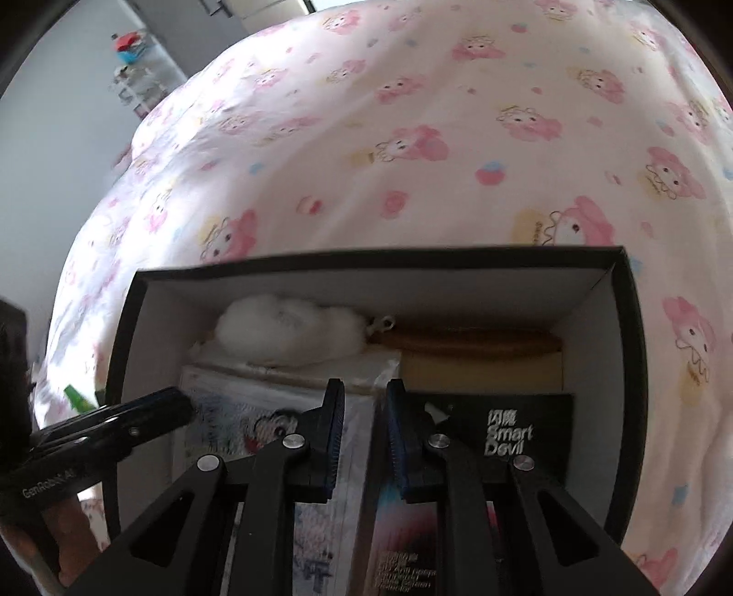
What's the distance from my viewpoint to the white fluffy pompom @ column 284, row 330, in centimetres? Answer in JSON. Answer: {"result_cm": 16.0}
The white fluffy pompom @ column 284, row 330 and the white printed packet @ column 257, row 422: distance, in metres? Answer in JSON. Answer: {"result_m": 0.065}
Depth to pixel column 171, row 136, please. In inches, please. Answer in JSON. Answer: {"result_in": 19.5}
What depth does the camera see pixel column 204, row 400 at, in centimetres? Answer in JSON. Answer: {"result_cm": 18.6}
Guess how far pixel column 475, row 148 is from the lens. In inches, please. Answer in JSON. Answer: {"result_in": 9.1}
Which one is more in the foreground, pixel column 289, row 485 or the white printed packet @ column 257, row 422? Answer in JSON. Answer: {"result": "pixel column 289, row 485"}
